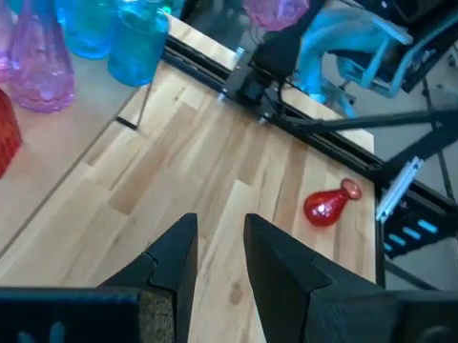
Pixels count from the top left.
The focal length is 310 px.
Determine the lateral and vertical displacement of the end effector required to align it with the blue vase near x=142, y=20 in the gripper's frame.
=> left by 73 millimetres and up by 101 millimetres
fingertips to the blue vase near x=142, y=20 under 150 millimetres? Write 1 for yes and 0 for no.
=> 0
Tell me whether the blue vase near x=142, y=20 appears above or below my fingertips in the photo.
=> above
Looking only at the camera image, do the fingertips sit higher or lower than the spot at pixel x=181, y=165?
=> lower
